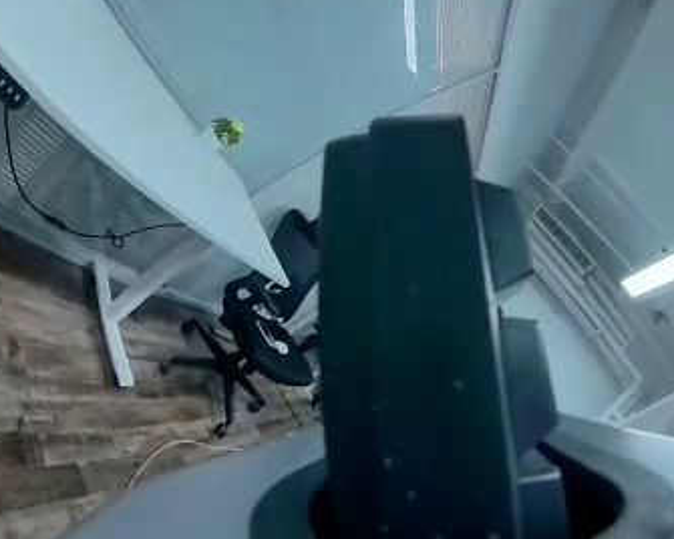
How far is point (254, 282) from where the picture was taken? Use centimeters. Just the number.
159.7
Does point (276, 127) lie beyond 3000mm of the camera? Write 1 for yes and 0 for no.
0
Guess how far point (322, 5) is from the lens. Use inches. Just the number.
35.3
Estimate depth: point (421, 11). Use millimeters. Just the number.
1007
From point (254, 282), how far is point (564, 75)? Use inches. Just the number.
100.0
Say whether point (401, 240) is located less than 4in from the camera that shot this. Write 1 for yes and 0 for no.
1
